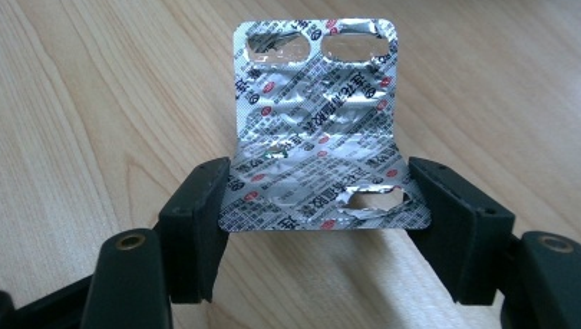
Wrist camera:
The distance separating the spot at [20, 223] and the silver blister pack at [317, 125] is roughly 13.1 centimetres.
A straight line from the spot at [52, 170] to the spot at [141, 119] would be 4.4 centimetres long.
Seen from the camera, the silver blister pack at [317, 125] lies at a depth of 9.7 centimetres.
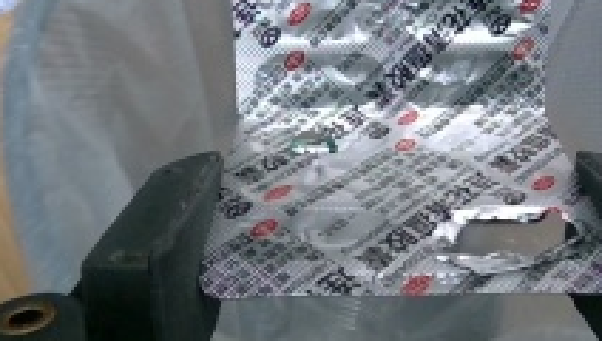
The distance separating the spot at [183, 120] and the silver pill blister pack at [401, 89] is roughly 17.8 centimetres.
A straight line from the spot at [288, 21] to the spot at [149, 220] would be 3.8 centimetres long.
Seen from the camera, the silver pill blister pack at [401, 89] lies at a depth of 9.5 centimetres.
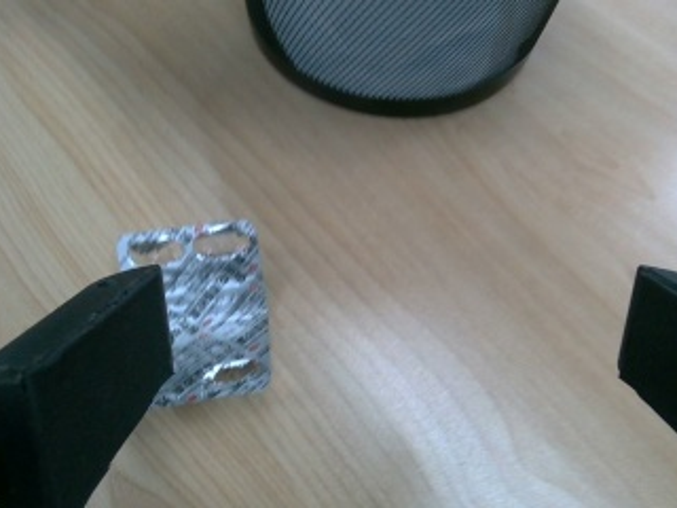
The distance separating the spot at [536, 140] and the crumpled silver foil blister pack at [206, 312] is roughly 20.0 centimetres.
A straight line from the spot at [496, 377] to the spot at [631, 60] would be 23.8 centimetres long.
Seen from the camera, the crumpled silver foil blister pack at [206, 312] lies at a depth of 20.0 centimetres.
